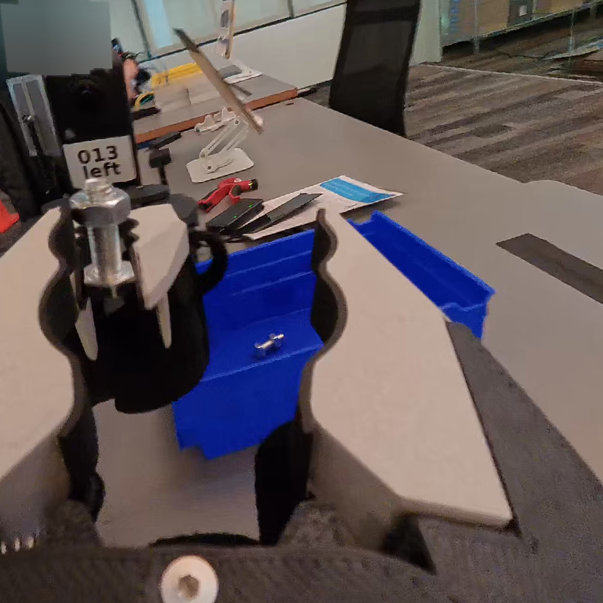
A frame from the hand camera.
Estimate the distance from the camera to the point at (x=542, y=363). Measure in metres. Answer: I'd say 0.524m.
Guess how far the point at (x=31, y=371) is from the lens. Measure in metres. Answer: It's about 0.072m away.
Which object lies further away from the lens, the point at (x=212, y=417) or the point at (x=153, y=36)? Answer: The point at (x=153, y=36), I'd say.
For this image, determine the depth of the point at (x=391, y=301). Measure in metres. Answer: About 0.102m.
how far away is the point at (x=541, y=254) from the camera in this shot
Measure in metres. Answer: Looks like 0.679m.
What's the range from the camera to the point at (x=554, y=205)? Measure in metres. Answer: 0.783m from the camera.
